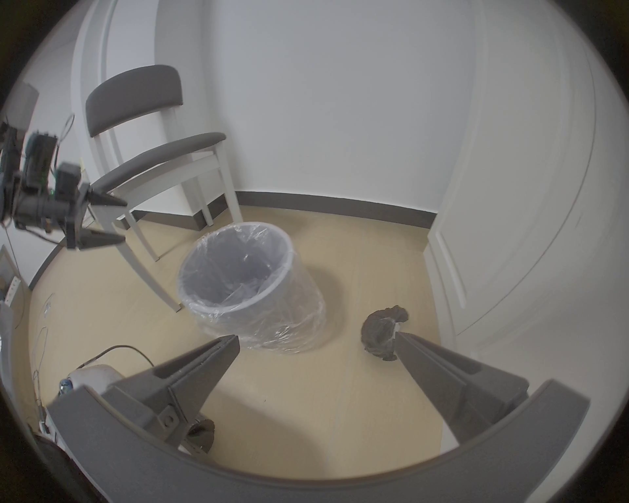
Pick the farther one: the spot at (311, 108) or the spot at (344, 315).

spot at (311, 108)

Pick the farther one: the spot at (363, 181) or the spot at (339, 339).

spot at (363, 181)

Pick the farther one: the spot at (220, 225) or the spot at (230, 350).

spot at (220, 225)

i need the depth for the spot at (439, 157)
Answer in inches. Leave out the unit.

21.1

